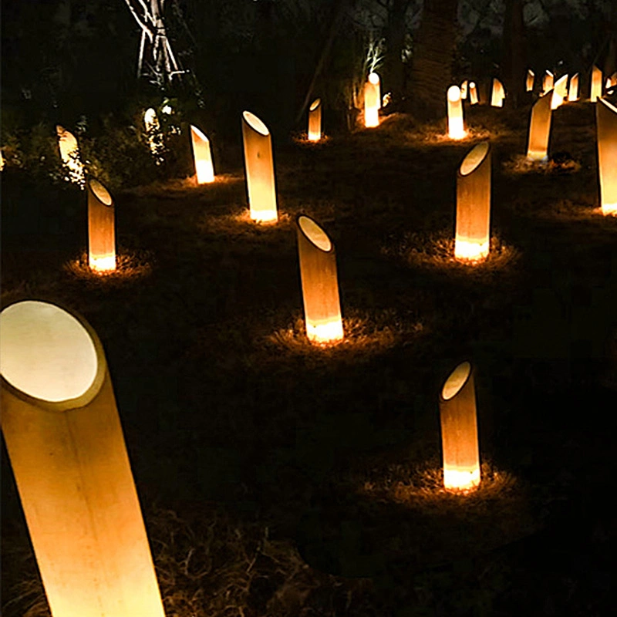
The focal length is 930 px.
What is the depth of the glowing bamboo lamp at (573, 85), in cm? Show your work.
Opposite edges: (575, 73), (573, 101)
True span ≈ 36.8 cm
Span in the image = √((575 - 573)² + (101 - 73)²) = 28 px
Depth = focal length · true span / span in the image = 930 · 36.8 / 28 = 1222.3 cm
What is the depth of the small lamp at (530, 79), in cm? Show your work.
Opposite edges: (531, 69), (529, 92)
True span ≈ 32.1 cm
Span in the image = √((531 - 529)² + (92 - 69)²) = 23 px
Depth = focal length · true span / span in the image = 930 · 32.1 / 23 = 1298.0 cm
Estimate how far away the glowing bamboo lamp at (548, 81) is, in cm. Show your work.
Opposite edges: (546, 70), (546, 93)
True span ≈ 29.0 cm
Span in the image = 93 - 70 = 23 px
Depth = focal length · true span / span in the image = 930 · 29.0 / 23 = 1172.6 cm
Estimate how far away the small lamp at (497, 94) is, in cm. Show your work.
Opposite edges: (497, 78), (495, 107)
True span ≈ 37.7 cm
Span in the image = √((497 - 495)² + (107 - 78)²) = 29 px
Depth = focal length · true span / span in the image = 930 · 37.7 / 29 = 1209.0 cm
